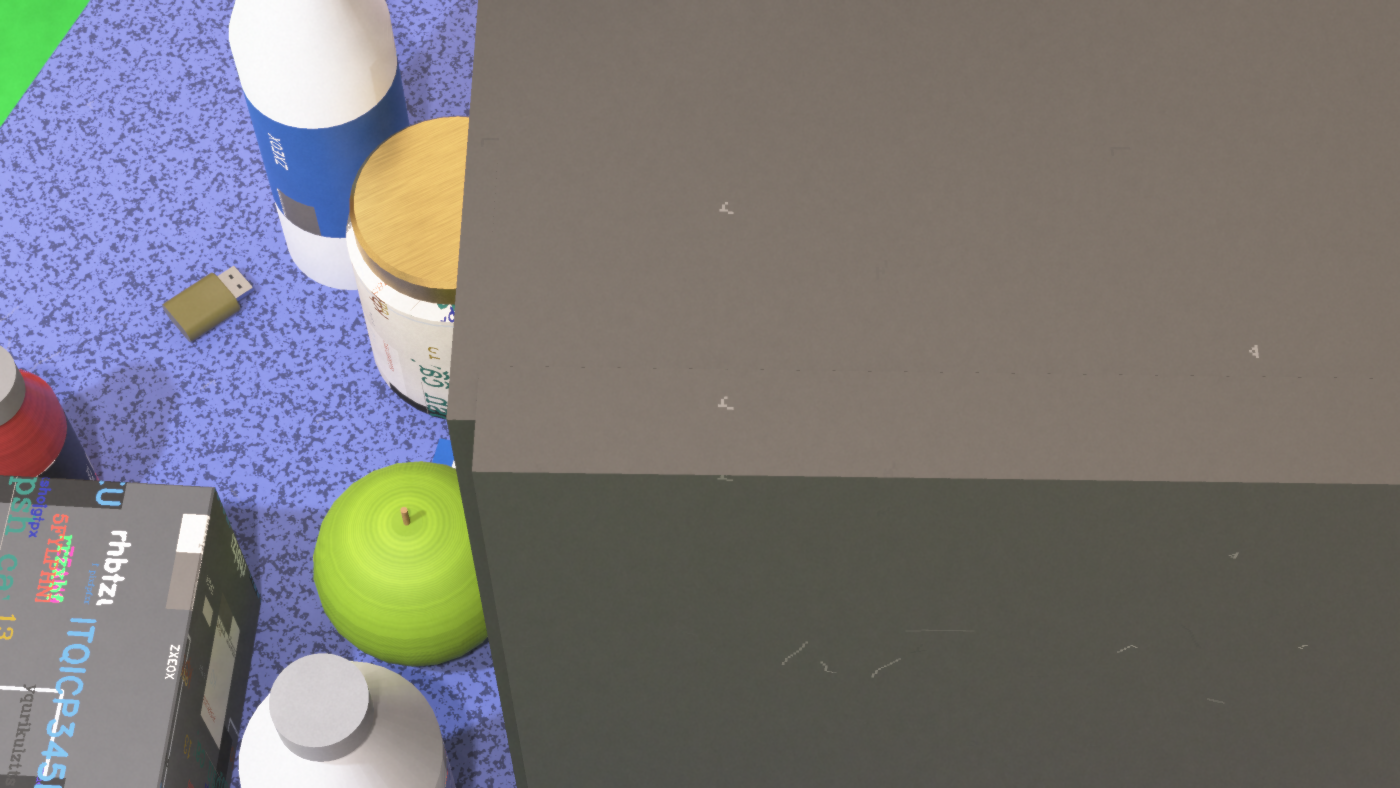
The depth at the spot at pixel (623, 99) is 28 centimetres.
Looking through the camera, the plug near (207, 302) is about 90 centimetres away.
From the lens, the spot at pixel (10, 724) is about 72 centimetres away.
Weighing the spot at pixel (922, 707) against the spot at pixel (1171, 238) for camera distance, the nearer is the spot at pixel (1171, 238).
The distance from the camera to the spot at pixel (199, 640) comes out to 75 centimetres.
